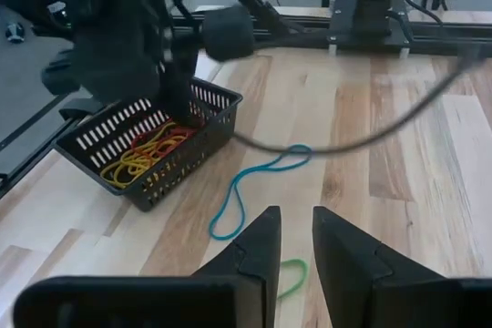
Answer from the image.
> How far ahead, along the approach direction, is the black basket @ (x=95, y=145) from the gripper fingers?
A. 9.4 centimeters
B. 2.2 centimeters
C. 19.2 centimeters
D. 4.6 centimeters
C.
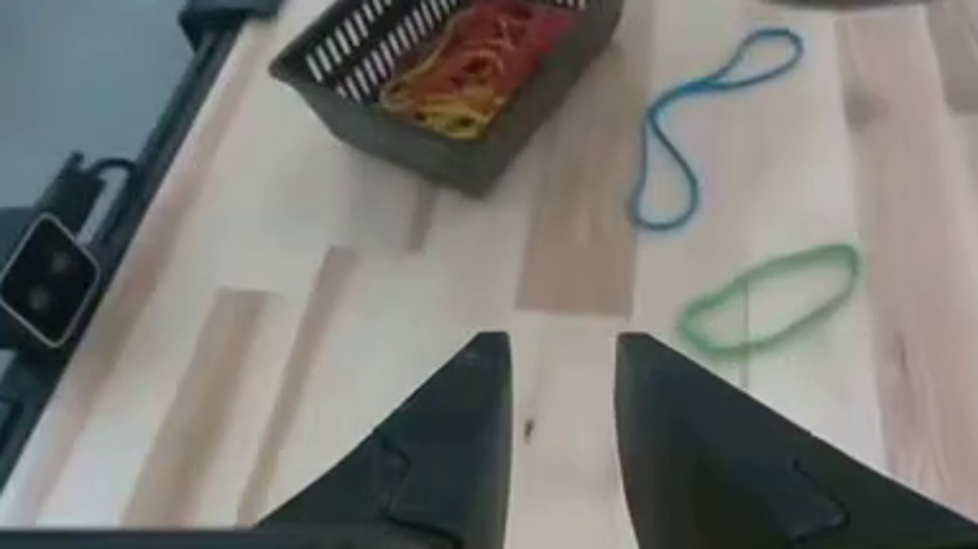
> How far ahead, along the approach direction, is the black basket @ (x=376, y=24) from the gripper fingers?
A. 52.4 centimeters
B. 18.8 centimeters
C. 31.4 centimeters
C.
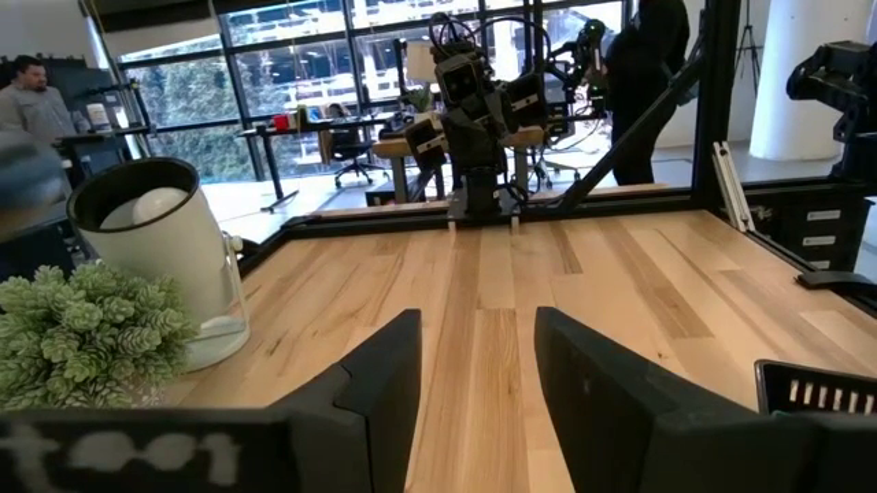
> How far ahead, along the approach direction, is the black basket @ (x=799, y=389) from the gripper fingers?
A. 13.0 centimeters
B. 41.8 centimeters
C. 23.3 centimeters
A.
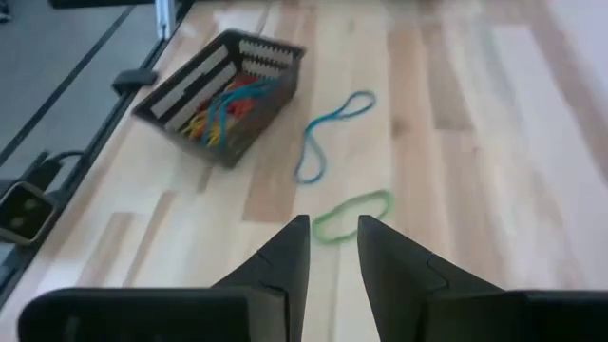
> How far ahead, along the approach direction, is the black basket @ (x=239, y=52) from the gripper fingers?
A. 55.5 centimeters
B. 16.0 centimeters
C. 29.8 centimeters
C.
